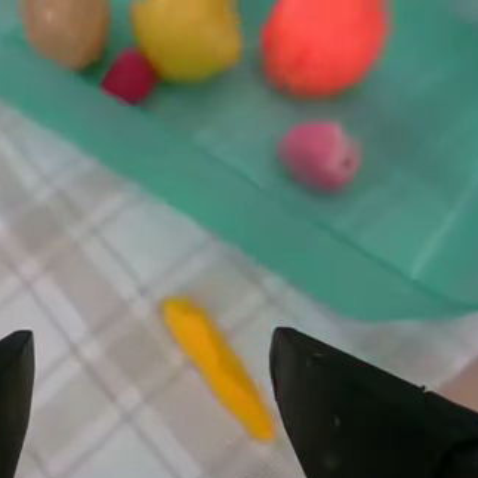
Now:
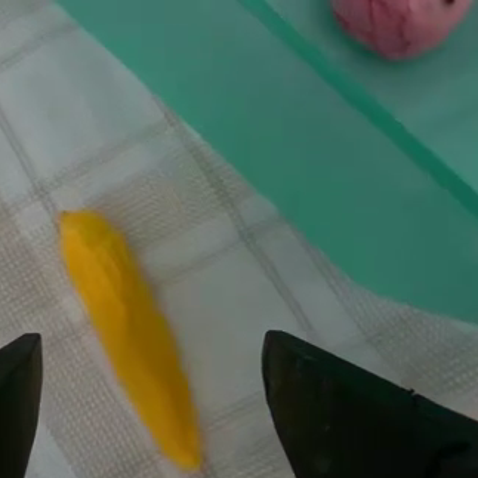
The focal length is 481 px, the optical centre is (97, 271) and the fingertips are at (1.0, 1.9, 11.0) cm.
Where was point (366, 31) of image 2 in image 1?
[307, 182]
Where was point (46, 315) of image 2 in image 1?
[162, 364]
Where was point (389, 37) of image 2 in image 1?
[321, 183]
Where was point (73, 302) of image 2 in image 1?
[176, 353]
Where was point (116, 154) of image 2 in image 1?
[185, 263]
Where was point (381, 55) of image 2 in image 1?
[319, 192]
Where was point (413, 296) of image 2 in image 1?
[375, 314]
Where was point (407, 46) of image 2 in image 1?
[332, 186]
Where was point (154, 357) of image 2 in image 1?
[235, 376]
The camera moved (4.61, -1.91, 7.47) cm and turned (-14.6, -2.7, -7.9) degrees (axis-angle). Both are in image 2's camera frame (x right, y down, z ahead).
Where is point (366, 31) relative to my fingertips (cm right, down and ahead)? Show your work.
In image 1: (307, 182)
Lens distortion: too large to triangulate
Estimated depth ≈ 11.0 cm
Right of the camera = (x - centre x) × depth / focal length = (366 - 97) × 11.0 / 481 = 6.2 cm
Down from the camera = (y - centre y) × depth / focal length = (31 - 271) × 11.0 / 481 = -5.5 cm
From the fingertips = (right, down, depth) - fingertips = (6.2, -5.5, 11.0) - (1.0, 1.9, 11.0) = (5.2, -7.4, 0.0) cm
If I closed now, would that point be between the fingertips? no
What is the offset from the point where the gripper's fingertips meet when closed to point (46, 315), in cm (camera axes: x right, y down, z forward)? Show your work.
In image 1: (162, 364)
Lens distortion: small
With the camera's turn undone = (162, 364) rotated by (14.6, 2.7, 7.9) degrees = (179, 250)
Parallax in x = 179 - 46 = 133 px
Pixels from centre = 179 - 97 = 82 px
Depth = (focal length × move right - pixels from centre × move ahead) / parallax = (481 × 4.61 - 82 × 7.47) / 133 = (2217.41 - 612.54) / 133 = 1604.87 / 133 = 12.1 cm
Right of the camera = (x - centre x) × depth / focal length = (46 - 97) × 12.1 / 481 = -1.3 cm
Down from the camera = (y - centre y) × depth / focal length = (315 - 271) × 12.1 / 481 = 1.1 cm
From the fingertips = (right, down, depth) - fingertips = (-1.3, 1.1, 12.1) - (1.0, 1.9, 11.0) = (-2.3, -0.8, 1.1) cm
If I closed now, would that point be between the fingertips? maybe
